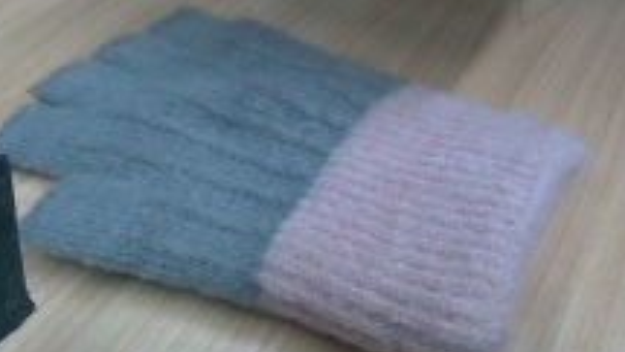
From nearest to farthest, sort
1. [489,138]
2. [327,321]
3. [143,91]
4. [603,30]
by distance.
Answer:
[327,321] < [489,138] < [143,91] < [603,30]

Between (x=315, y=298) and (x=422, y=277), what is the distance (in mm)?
23

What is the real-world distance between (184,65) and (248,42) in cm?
2.4

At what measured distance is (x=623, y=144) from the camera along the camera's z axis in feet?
0.606

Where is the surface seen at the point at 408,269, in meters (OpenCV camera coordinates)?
(0.020, 0.019, 0.134)

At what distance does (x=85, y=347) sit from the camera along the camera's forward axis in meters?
0.141

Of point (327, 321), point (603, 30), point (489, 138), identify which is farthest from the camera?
point (603, 30)

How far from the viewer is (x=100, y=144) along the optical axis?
6.98 inches

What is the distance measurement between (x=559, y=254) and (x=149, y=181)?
105 mm

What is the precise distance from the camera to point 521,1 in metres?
0.244

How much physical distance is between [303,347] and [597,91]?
0.128 m

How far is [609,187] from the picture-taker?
0.567 feet

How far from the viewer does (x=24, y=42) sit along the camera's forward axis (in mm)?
238

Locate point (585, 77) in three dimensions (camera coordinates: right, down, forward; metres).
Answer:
(0.087, -0.032, 0.208)

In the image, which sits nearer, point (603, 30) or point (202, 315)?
point (202, 315)

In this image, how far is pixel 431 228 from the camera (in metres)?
0.140

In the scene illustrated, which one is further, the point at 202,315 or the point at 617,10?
the point at 617,10

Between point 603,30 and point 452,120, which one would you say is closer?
point 452,120

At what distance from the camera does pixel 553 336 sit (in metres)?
0.141

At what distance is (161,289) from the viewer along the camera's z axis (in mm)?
152

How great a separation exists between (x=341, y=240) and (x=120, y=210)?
0.057 m

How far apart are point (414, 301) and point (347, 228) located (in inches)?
0.96

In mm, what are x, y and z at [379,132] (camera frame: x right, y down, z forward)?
(17, -11, 167)
